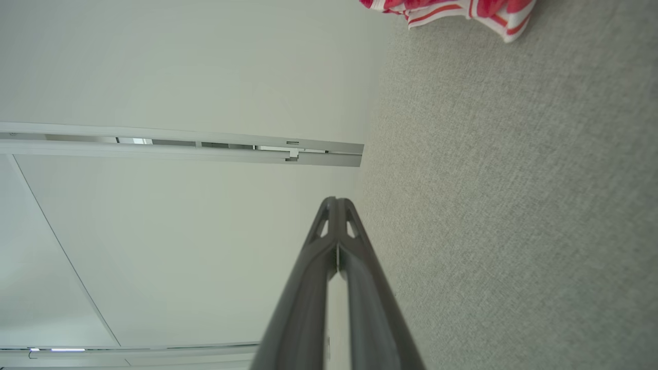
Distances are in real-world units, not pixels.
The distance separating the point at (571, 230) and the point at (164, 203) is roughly 0.826 metres.
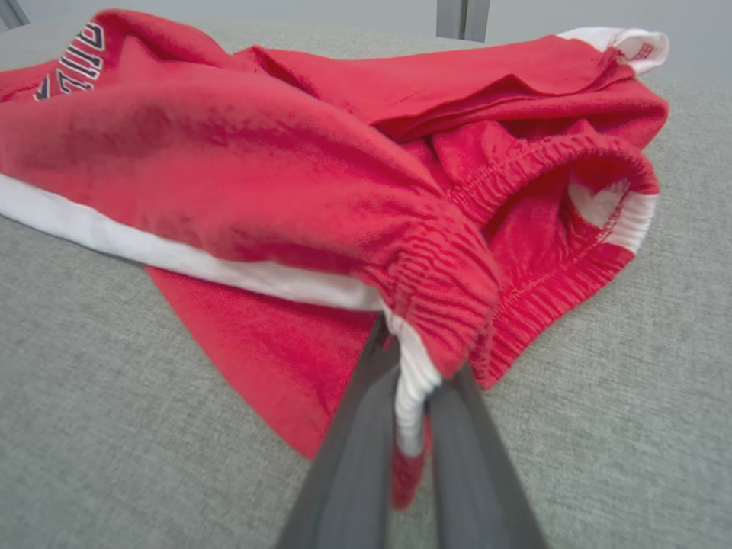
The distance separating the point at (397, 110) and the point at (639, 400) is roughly 0.136 metres.
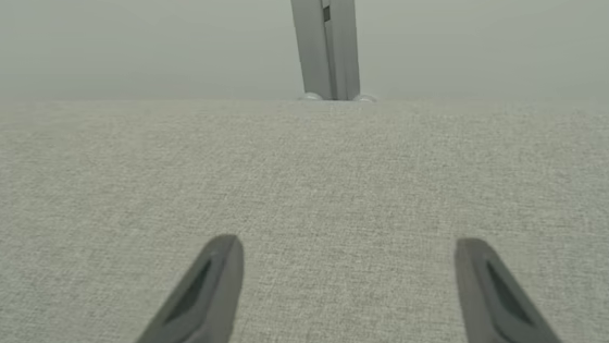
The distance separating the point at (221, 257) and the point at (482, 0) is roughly 0.604 metres.
